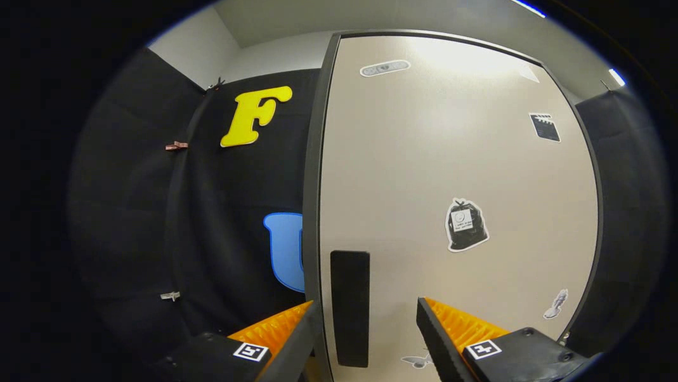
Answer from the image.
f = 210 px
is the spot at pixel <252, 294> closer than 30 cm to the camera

no

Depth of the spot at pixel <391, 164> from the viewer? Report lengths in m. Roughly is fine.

0.19 m

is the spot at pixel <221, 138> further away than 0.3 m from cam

yes

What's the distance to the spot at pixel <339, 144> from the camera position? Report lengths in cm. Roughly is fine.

20 cm

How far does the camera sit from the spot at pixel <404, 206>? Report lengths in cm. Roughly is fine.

18 cm

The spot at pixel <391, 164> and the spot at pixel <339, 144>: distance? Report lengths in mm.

57 mm

